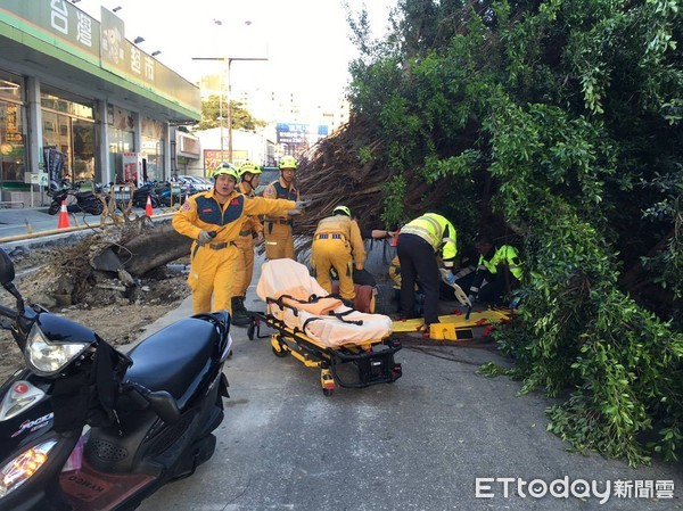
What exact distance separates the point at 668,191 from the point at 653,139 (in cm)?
77

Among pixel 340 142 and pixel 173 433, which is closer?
pixel 173 433

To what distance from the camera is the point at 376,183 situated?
280 inches

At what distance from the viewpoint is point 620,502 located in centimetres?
289

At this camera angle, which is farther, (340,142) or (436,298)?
(340,142)

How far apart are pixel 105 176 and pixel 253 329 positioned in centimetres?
2074

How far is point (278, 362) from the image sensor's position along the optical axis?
5.05m

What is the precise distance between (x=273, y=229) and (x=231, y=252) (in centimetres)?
167

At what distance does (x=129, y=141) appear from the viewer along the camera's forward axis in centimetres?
2698

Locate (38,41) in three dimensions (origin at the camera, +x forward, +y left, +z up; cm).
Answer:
(1483, 848, 598)

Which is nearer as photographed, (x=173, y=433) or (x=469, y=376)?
(x=173, y=433)

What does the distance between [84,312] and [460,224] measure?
17.0 feet

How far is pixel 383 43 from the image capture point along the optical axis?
7207 millimetres

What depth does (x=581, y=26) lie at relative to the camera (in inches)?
182

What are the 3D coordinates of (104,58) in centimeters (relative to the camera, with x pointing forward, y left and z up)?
(1925, 861, 715)

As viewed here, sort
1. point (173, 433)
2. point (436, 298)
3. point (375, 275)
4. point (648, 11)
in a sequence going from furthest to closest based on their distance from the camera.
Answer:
1. point (375, 275)
2. point (436, 298)
3. point (648, 11)
4. point (173, 433)

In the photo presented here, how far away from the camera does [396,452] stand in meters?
3.39

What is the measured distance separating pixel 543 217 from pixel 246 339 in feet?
10.9

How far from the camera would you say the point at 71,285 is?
288 inches

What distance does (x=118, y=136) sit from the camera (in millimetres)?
25516

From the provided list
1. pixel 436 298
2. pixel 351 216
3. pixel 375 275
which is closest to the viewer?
pixel 436 298

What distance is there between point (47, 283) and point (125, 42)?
58.1 ft

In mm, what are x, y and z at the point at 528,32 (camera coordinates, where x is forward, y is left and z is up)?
(4805, -1696, 2021)
